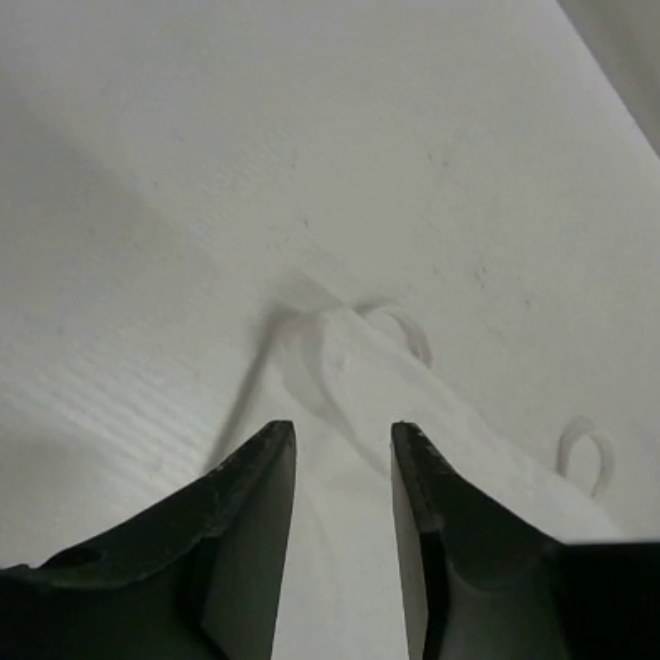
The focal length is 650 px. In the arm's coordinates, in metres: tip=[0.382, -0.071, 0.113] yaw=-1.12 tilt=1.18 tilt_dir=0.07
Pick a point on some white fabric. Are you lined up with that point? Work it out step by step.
White fabric: pixel (336, 376)
Going straight down, the gripper lands at: (155, 448)
Error right in the image ≈ 0.077 m
Error up in the image ≈ 0.031 m
Image right, in the arm's axes = (cos(yaw), sin(yaw)) = (cos(-1.12), sin(-1.12)) = (0.436, -0.900)
Image up, in the arm's axes = (-sin(yaw), cos(yaw)) = (0.900, 0.436)
Move = error right · image right + error up · image up = 0.077 · (0.436, -0.900) + 0.031 · (0.900, 0.436) = (0.061, -0.056) m
New position = tip + move = (0.382, -0.071) + (0.061, -0.056) = (0.443, -0.127) m
Distance to move = √(0.061² + (-0.056)²) = 0.083 m
Lined up (within 0.02 m)? 0.083 ≥ 0.02, so no
